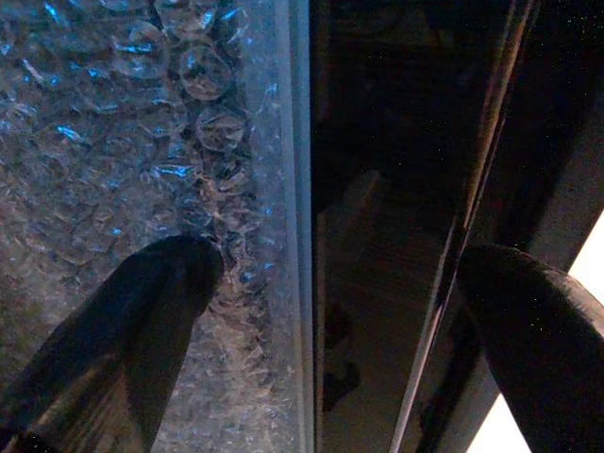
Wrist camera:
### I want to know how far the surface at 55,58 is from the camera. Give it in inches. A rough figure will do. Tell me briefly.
3 inches from the camera.

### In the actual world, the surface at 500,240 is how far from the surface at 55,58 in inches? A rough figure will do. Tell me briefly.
My estimate is 4 inches.

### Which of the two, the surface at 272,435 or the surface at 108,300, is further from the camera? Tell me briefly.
The surface at 272,435.

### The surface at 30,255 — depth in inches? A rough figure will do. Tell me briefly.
Roughly 4 inches.

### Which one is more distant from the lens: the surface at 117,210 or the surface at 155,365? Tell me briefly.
The surface at 117,210 is deeper.

